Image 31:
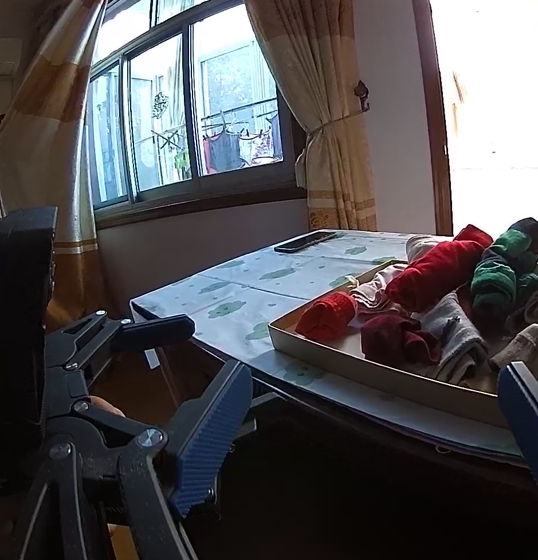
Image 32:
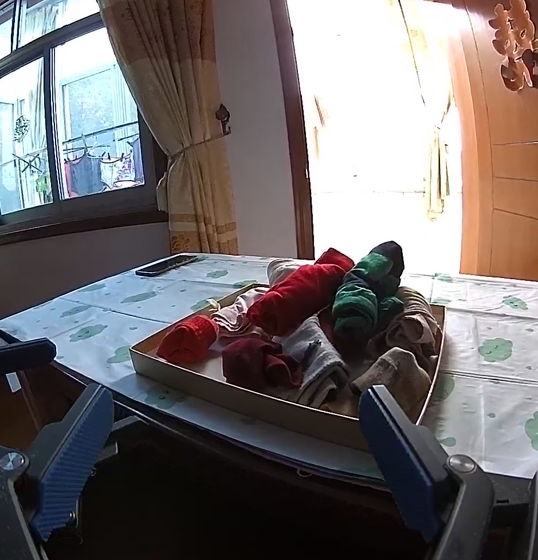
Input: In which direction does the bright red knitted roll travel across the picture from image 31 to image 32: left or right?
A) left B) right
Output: A) left
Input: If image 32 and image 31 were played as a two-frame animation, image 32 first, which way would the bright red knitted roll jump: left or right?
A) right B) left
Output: A) right
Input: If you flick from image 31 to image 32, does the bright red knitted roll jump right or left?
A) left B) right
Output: A) left
